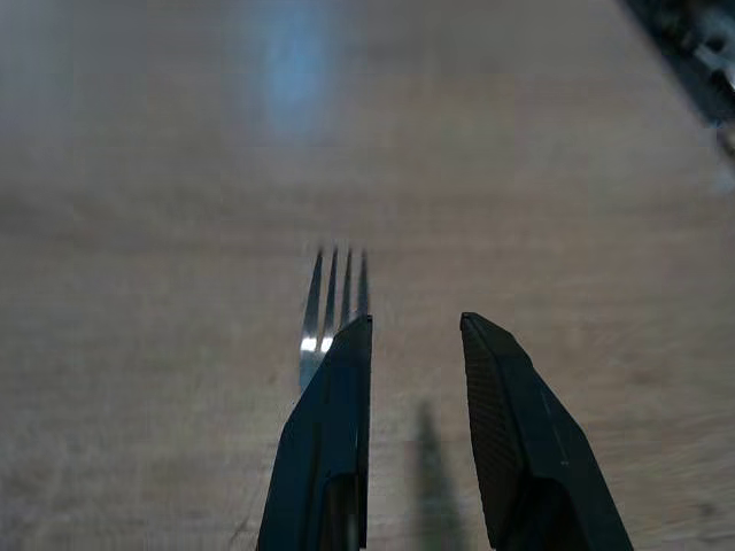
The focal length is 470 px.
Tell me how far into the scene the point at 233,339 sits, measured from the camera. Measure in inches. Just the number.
5.7

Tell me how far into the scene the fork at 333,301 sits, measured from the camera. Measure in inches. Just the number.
6.1

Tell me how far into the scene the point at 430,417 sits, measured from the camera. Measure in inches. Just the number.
5.3

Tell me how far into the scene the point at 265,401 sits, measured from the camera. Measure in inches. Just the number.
5.3

